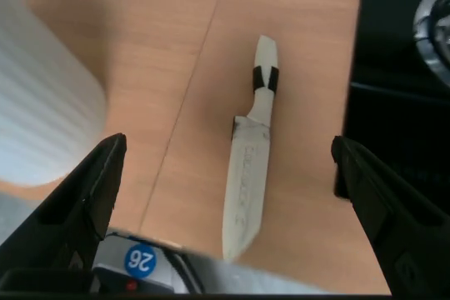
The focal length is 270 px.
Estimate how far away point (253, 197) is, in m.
0.281
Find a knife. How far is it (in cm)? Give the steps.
Position in the image: (250, 167)
Opposite edges: (231, 146), (269, 150)
Size in pixels = sqrt((269 - 231)^2 + (150 - 146)^2) = 38 px
Actual size ≈ 4.2 cm
Depth = focal length * actual size / size in pixels = 270 * 4.2 / 38 = 29.8 cm
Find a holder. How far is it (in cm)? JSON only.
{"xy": [13, 99], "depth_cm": 21.2}
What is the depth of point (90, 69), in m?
0.359
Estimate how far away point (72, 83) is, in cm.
27.4
